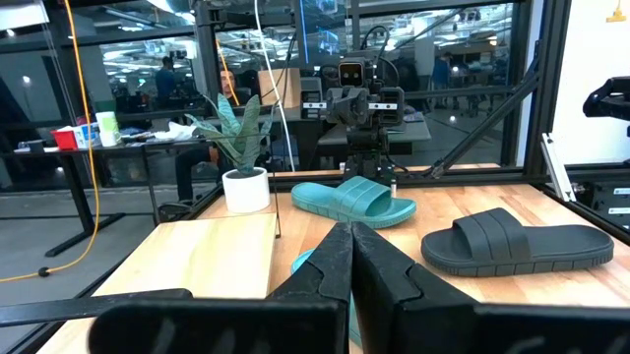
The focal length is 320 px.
Taken left-right from the claw, the placed slide @ x=488, y=247 is located 20.3cm right.
Along where the gripper points, the separation between its tips and the placed slide @ x=488, y=247 is 24.8cm.
In the camera picture, the jaws need to travel toward the placed slide @ x=488, y=247 by going down.
